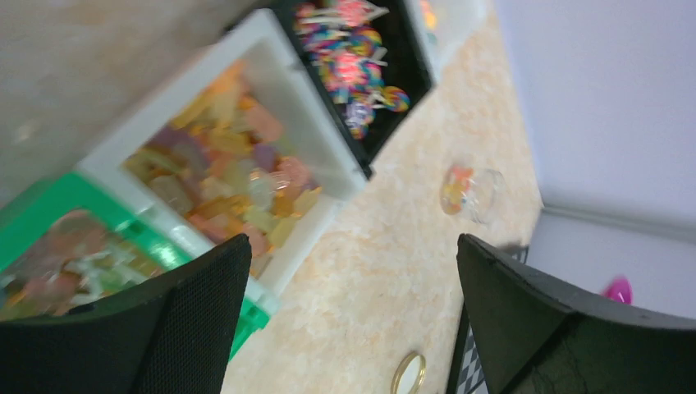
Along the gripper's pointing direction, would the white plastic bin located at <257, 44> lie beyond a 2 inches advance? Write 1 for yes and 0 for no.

1

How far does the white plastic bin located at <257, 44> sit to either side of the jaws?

Just about 0.055 metres left.

